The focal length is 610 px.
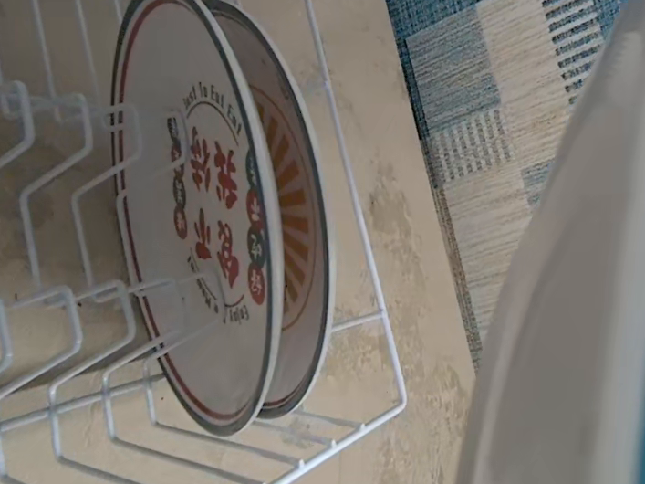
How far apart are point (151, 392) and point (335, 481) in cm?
17.2

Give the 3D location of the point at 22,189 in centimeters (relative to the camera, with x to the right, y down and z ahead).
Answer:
(-14.8, -2.6, 36.8)

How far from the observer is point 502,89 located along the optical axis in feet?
2.465

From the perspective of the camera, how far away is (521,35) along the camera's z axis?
0.731 m

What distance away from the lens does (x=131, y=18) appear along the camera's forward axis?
31.8 centimetres

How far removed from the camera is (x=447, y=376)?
0.668m

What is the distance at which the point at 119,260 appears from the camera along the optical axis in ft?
1.320

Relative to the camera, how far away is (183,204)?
0.320 metres

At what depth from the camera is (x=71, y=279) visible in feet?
1.247

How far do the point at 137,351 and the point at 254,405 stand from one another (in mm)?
111

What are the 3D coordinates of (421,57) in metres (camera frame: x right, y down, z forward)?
(0.138, -0.234, 0.822)

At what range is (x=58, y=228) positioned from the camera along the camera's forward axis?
382 mm

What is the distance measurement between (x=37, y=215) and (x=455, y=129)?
0.544 m

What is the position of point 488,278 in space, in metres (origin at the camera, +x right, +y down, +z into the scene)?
(0.217, 0.043, 0.773)

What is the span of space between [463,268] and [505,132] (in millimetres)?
175

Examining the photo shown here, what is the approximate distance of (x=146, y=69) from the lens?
1.061 ft
